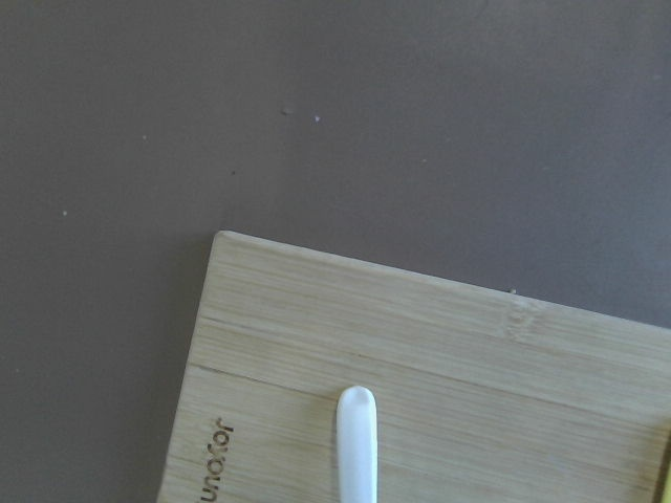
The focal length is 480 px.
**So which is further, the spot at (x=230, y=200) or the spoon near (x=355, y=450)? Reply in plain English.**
Probably the spot at (x=230, y=200).

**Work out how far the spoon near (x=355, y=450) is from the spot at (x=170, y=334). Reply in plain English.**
4 inches or so.

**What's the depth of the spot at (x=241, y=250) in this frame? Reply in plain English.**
Somewhere near 9 inches.

